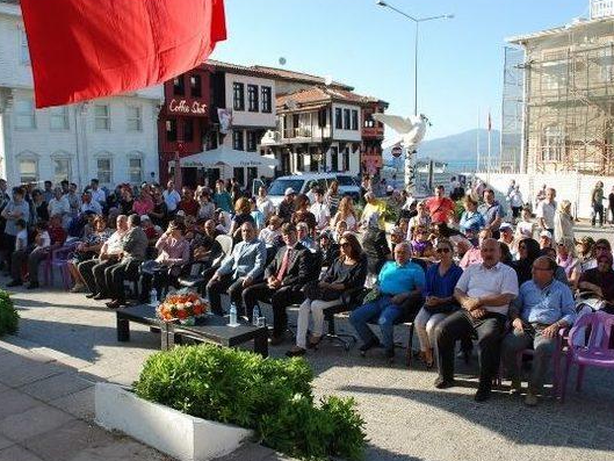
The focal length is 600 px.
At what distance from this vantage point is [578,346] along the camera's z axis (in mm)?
6070

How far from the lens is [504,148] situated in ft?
107

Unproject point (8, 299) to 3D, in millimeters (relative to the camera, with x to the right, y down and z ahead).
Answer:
(-3968, 911, 7829)

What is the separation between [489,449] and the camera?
4.86m

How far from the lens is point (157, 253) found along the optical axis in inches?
406

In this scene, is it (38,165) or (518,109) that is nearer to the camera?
(38,165)

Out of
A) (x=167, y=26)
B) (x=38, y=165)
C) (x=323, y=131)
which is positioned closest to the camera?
(x=167, y=26)

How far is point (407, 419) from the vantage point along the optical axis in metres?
5.43

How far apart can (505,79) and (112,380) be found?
29.8 m

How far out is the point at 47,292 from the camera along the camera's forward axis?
437 inches

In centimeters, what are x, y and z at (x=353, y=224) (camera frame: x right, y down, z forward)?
(90, -11, 1167)

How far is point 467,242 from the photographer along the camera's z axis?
384 inches

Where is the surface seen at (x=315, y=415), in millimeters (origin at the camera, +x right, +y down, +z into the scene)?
(54, 1251, 4037)

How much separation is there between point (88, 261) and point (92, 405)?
621 cm

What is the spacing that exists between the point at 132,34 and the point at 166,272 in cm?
673

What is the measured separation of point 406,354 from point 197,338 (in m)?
2.54

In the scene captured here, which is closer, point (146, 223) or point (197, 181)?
point (146, 223)

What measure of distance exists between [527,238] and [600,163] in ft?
70.6

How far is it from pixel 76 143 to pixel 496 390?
25.7m

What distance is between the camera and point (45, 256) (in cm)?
1170

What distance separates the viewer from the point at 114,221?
42.1 feet

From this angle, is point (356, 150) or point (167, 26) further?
point (356, 150)

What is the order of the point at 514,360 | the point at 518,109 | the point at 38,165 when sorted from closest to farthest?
the point at 514,360 < the point at 38,165 < the point at 518,109
